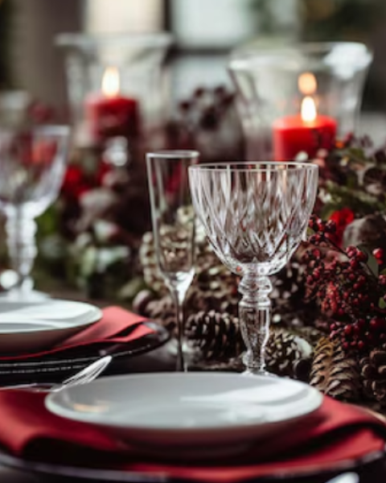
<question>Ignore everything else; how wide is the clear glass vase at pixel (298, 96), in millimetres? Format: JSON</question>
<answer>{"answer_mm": 168}</answer>
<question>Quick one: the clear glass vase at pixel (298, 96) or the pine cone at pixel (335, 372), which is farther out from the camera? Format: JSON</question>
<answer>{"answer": "clear glass vase"}</answer>
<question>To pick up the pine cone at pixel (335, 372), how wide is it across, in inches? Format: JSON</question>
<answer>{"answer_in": 1.7}</answer>
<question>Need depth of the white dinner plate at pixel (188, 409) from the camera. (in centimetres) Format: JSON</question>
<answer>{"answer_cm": 127.8}</answer>
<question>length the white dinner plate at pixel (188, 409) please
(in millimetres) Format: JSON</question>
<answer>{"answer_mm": 198}</answer>
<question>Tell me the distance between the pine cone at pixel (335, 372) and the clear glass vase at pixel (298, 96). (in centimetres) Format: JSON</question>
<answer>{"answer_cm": 65.6}</answer>
